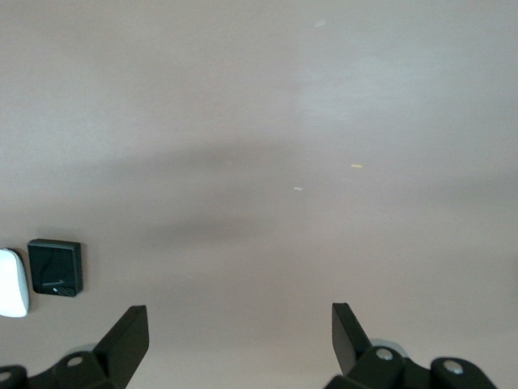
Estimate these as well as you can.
Q1. How far the fingers are from the phone?
A1. approx. 43.7 centimeters

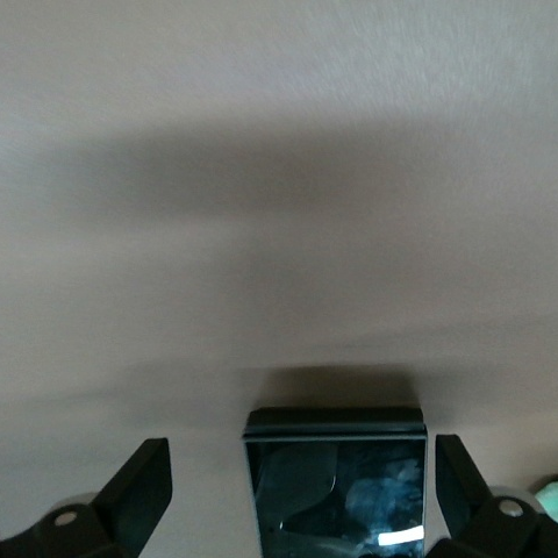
Q2. How far the fingers are from the glossy black phone seen at (x=336, y=495)?
A2. approx. 3.3 centimeters

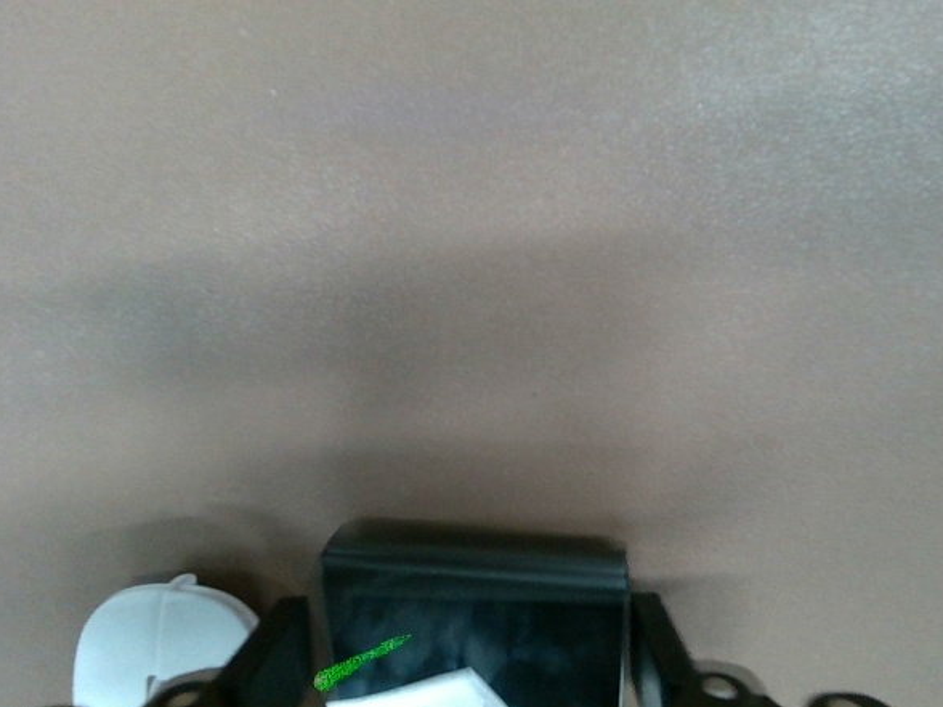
Q3. How far the fingers are from the black glossy phone seen at (x=477, y=585)?
A3. approx. 3.3 centimeters

